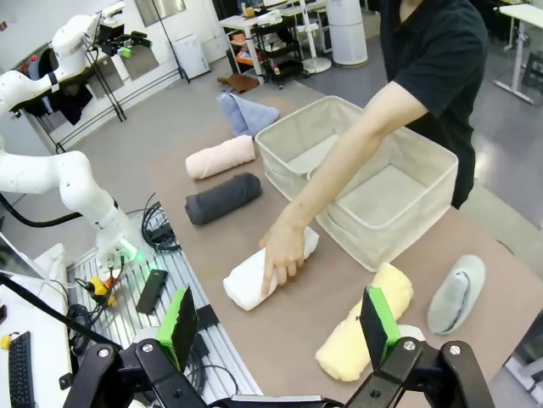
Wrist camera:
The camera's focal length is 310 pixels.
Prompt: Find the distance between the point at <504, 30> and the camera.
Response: 119.0 in

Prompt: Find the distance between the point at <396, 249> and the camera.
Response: 23.8 in

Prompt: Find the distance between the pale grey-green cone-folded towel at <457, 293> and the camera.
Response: 15.2 in

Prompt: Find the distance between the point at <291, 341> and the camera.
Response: 22.3 in

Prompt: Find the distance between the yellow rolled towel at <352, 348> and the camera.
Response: 18.2 in

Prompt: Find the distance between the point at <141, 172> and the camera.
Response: 106.7 in

